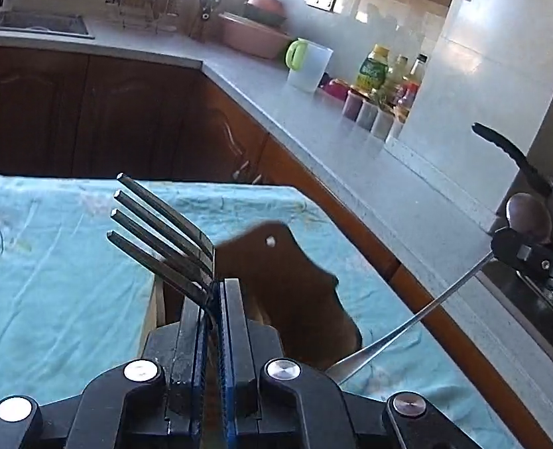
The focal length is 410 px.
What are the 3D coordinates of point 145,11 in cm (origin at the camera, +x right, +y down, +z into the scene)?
(-48.6, -82.4, 137.0)

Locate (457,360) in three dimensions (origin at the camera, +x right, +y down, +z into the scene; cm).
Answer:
(27.1, 20.1, 53.9)

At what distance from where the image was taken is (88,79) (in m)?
1.076

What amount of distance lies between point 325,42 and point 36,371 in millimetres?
1588

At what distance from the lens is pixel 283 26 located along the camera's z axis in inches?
64.74

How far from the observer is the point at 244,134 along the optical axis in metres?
1.025

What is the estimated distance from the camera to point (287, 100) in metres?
1.130

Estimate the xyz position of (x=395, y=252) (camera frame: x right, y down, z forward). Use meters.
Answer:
(0.194, 0.047, 0.647)

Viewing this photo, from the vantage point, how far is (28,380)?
0.933 ft

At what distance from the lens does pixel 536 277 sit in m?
0.196

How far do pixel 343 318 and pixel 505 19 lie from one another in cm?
82.3

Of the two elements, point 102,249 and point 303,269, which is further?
point 102,249

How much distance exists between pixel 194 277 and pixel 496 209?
0.852 m

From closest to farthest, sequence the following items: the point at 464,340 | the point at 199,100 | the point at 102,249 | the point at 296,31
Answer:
the point at 102,249, the point at 464,340, the point at 199,100, the point at 296,31

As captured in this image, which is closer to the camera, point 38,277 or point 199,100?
point 38,277

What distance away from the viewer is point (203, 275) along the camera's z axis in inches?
5.17

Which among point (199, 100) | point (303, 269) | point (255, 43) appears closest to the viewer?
point (303, 269)

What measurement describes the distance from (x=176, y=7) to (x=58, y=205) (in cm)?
126.0

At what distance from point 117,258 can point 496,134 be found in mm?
663

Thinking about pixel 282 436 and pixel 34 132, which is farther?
pixel 34 132

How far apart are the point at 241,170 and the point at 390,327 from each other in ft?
2.058

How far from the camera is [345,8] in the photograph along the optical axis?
4.766ft

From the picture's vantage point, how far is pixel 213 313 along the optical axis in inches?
4.77
